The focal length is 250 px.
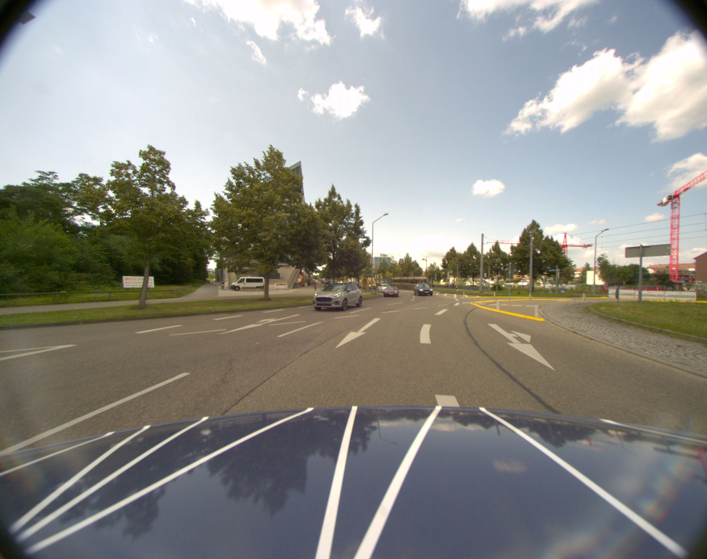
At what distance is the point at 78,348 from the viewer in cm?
641

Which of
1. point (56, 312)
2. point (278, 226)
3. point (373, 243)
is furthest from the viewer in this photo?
point (373, 243)

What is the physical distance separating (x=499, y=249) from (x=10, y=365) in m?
70.8

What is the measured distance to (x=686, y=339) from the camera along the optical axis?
20.8 feet

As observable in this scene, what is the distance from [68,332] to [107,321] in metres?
1.47

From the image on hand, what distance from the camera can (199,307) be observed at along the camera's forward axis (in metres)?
16.3

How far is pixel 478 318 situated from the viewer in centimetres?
1135

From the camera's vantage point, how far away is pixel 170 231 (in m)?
13.4

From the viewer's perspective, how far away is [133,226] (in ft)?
44.0

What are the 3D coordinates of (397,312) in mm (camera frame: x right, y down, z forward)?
(2397, 1678, 13963)

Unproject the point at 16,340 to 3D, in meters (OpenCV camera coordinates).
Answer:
(-10.03, 1.71, 7.37)

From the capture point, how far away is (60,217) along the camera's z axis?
33.1 metres

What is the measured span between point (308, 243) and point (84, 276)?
26.7 m

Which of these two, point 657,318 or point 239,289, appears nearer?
point 657,318

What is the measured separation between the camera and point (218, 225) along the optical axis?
1852 cm

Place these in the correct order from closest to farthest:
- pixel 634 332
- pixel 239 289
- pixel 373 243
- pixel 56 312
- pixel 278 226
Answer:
pixel 634 332, pixel 56 312, pixel 278 226, pixel 373 243, pixel 239 289

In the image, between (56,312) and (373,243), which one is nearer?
(56,312)

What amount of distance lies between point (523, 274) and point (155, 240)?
62.3 m

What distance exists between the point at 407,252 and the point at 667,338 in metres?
52.2

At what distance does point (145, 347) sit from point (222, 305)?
38.7 ft

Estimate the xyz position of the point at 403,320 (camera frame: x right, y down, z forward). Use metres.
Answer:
(2.14, 1.65, 10.82)

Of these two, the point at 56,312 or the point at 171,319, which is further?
the point at 56,312

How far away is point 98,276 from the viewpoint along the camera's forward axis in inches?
1237
